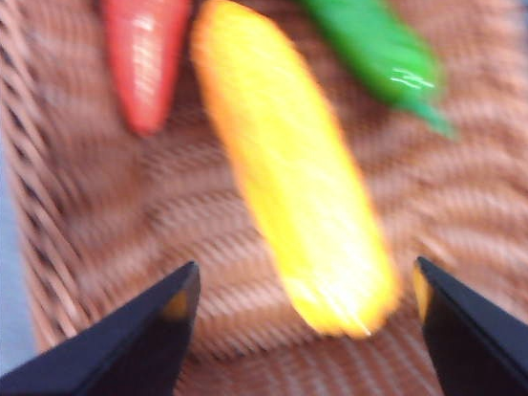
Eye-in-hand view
(1) how far is the green pepper near (380,49) off the gripper centerline, left or right? A rough figure will do.
Solution: 32 mm to the right
(2) Horizontally speaking, is the brown wicker basket near (116,207) right of the tool tip? True or false?
Solution: false
(3) If I want the fingers aimed exactly at the corn near (297,175), how do I shift them without going forward? A rough figure will do.
Solution: 5 mm to the left / 9 mm up
(4) How far back from the lens is the green pepper near (380,49)? A rough figure will do.
Solution: 198 mm
(5) how far forward must the claw go to be level with the corn near (297,175)
A rough figure will do.
Solution: 50 mm
(6) how much up/down does the arm need to go, in the tool frame, to face the green pepper near (380,49) straight on
A rough figure will do.
Solution: 52 mm up
